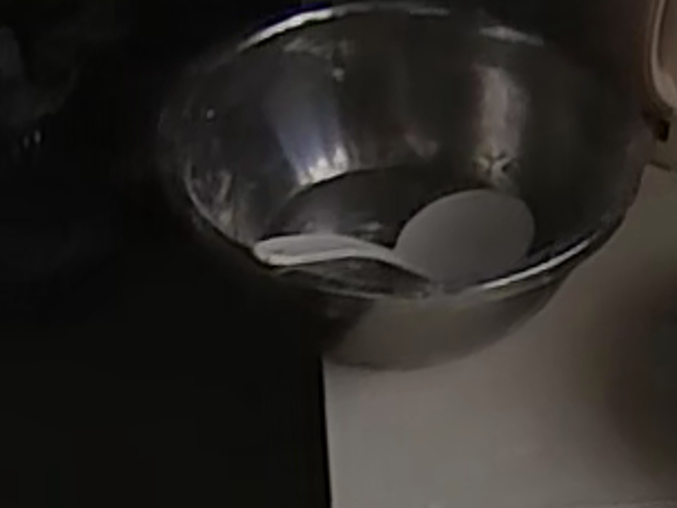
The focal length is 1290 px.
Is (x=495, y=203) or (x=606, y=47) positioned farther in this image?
(x=495, y=203)

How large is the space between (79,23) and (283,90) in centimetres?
79.5

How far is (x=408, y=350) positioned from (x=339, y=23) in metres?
0.197

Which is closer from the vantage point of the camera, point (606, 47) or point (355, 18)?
point (606, 47)

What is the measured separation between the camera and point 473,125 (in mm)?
726

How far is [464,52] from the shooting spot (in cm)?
71.0

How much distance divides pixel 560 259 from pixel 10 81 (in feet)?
3.367

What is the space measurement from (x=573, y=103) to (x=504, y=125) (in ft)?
0.174

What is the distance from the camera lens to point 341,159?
2.507 ft

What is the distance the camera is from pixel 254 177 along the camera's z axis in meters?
0.757

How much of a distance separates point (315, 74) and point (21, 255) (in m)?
0.895

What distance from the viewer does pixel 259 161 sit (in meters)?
0.753

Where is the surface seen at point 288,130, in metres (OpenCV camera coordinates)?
(-0.029, -0.072, 0.753)

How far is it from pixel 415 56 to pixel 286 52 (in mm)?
75

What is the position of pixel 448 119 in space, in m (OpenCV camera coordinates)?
(0.062, -0.076, 0.732)

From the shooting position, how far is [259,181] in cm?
75.9

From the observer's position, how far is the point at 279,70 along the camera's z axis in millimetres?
748

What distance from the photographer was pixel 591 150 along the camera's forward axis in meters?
0.663

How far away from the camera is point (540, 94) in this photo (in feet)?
2.271

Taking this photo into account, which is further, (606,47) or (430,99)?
(430,99)

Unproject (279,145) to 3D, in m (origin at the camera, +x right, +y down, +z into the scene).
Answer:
(-0.034, -0.063, 0.753)
